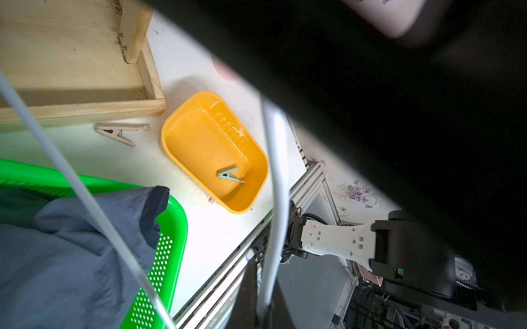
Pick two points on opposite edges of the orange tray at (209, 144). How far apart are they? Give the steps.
Actual span: about 16.1 cm
Edge pixels: (193, 178), (245, 127)
Span in pixels = sqrt((245 - 193)^2 + (178 - 127)^2) = 73 px
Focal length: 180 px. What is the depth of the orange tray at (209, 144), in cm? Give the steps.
Depth = focal length * actual span / span in pixels = 180 * 16.1 / 73 = 39.7 cm
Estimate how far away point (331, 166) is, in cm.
72.2
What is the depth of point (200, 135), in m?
0.426
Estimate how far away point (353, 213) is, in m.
0.753
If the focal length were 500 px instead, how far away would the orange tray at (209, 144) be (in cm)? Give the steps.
Depth = focal length * actual span / span in pixels = 500 * 16.1 / 73 = 110.3 cm
